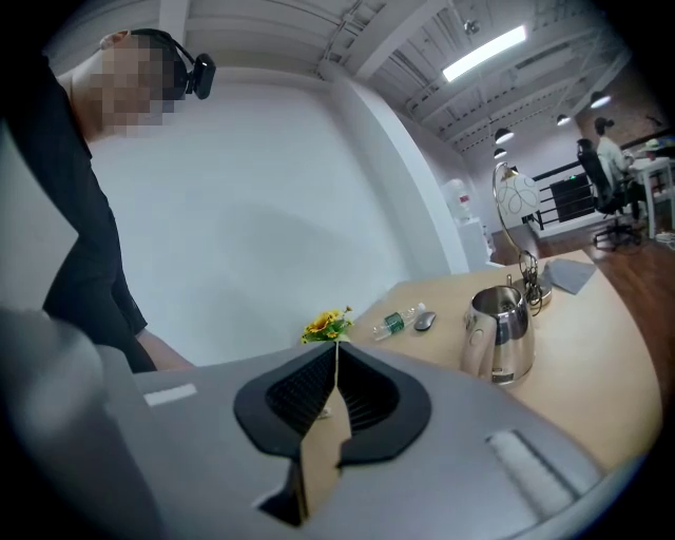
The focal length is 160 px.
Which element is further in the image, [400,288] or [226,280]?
[400,288]

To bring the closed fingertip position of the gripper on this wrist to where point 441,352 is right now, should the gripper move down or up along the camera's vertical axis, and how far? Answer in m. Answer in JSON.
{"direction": "down", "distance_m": 0.179}

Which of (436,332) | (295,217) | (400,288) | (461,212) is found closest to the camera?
(436,332)

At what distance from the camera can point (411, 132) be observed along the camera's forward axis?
196.0cm

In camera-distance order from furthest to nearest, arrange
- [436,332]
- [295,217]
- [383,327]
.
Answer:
[295,217], [383,327], [436,332]

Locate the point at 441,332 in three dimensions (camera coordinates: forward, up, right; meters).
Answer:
(0.427, -0.204, 0.319)

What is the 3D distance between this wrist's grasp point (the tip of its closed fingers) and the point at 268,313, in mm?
590

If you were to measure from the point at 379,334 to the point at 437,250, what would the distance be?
82.9cm

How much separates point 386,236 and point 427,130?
3.44 metres

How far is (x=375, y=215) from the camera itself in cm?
105.2

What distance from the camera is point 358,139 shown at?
109.1 centimetres

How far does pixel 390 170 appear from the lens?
104.0 centimetres

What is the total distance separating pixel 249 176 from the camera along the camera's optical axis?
0.65m

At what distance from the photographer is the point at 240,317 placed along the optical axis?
21.55 inches

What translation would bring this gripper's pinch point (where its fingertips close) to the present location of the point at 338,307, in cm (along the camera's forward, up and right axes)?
(67.0, -14.6, 0.2)

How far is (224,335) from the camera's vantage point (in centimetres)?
50.0

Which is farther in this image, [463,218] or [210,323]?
[463,218]

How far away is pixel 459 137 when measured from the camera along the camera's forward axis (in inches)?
129.32

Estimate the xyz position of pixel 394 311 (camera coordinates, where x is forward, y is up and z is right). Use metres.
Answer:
(0.701, -0.205, 0.259)

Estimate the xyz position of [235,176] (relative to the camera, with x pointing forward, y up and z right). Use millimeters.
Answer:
(612, 426, -484)

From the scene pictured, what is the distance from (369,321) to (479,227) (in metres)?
1.50

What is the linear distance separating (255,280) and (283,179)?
52.4cm

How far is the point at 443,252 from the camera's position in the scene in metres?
1.01

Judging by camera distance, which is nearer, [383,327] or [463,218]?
[383,327]

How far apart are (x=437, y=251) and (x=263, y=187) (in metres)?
1.16

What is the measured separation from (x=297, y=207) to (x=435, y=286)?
2.623 ft

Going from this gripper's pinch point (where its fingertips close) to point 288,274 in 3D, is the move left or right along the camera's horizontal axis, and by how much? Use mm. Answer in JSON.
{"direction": "left", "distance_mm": 215}
